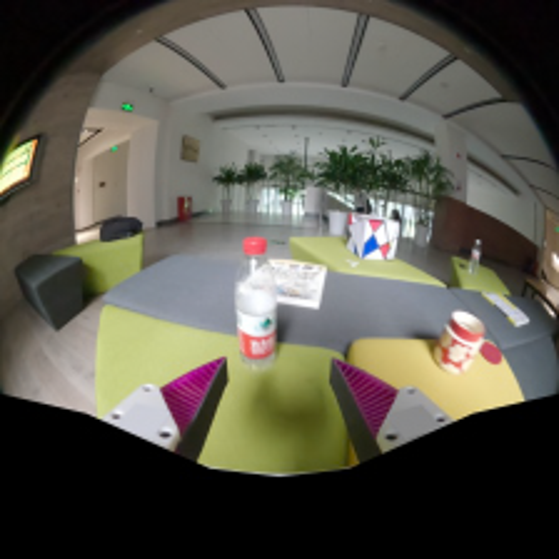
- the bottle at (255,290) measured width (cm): 6.0
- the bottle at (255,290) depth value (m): 0.308
